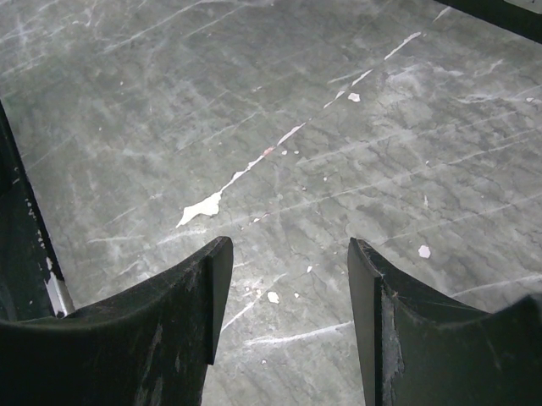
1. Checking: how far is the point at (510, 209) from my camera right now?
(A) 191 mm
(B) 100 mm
A
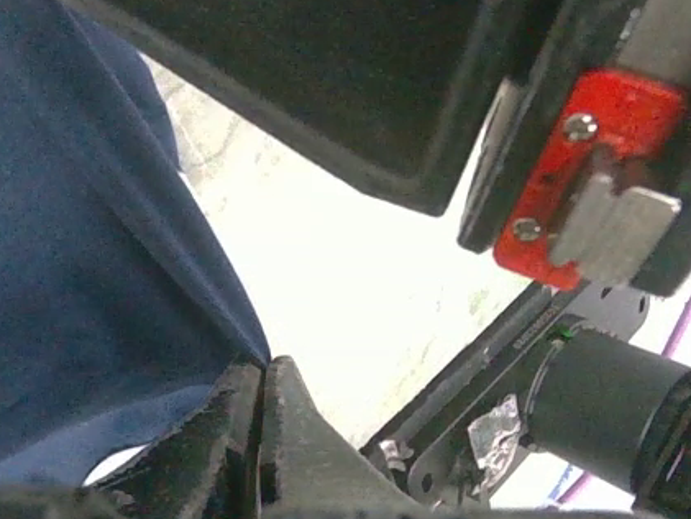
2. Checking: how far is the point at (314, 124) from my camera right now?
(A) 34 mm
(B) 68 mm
B
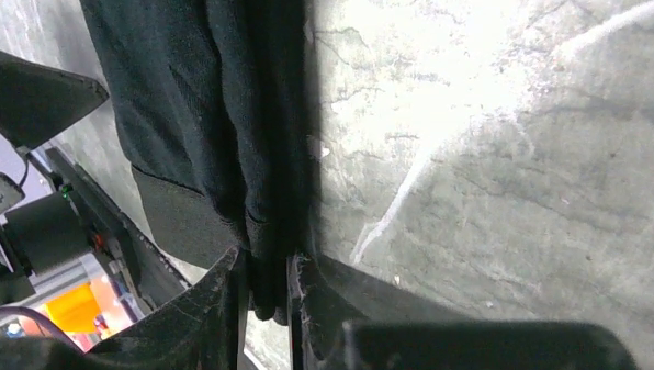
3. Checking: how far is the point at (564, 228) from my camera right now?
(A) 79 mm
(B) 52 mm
A
